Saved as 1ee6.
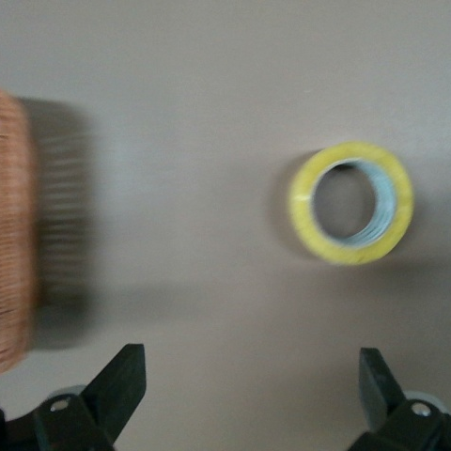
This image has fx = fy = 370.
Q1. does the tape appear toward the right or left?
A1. right

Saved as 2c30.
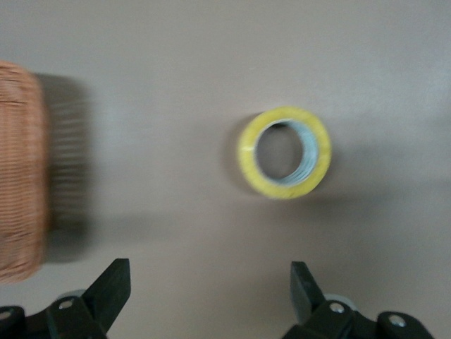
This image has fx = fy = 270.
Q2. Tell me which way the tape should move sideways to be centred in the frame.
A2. left

